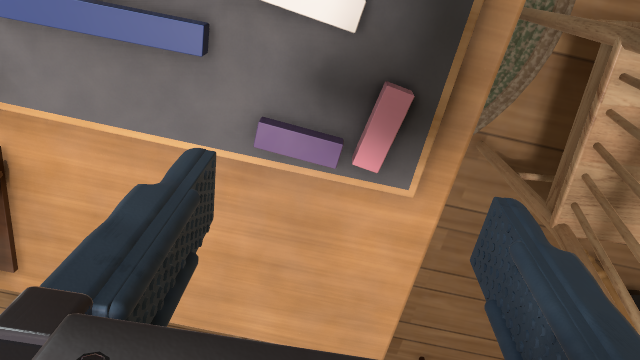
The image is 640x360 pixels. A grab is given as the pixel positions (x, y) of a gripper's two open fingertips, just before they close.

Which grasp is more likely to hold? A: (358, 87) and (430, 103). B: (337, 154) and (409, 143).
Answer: A

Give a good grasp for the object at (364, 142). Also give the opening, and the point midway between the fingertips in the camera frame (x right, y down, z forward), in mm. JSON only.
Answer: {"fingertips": [[355, 117], [405, 136]], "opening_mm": 48, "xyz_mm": [54, -47, 384]}

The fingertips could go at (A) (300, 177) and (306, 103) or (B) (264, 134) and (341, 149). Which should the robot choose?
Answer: A

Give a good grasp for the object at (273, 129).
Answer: [[293, 164], [305, 116]]

